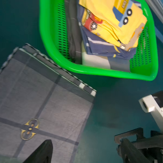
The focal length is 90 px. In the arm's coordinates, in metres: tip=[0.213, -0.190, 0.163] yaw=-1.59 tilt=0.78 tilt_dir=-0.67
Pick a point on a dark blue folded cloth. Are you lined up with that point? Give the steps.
Dark blue folded cloth: pixel (99, 46)
Going straight down, the gripper lands at: (56, 112)
Gap right in the picture ≈ 0.096 m
Gap up in the picture ≈ 0.162 m
Picture right, in the arm's axes = (cos(yaw), sin(yaw)) = (cos(-1.59), sin(-1.59)) = (-0.019, -1.000)
Picture up, in the arm's axes = (-sin(yaw), cos(yaw)) = (1.000, -0.019)
Move = gap right × picture right + gap up × picture up = 0.096 × (-0.019, -1.000) + 0.162 × (1.000, -0.019) = (0.160, -0.099) m
New position = tip + move = (0.213, -0.190) + (0.160, -0.099) = (0.373, -0.289) m
Length of the move = √(0.160² + (-0.099)²) = 0.188 m
Lined up (within 0.02 m)? 0.188 ≥ 0.02, so no
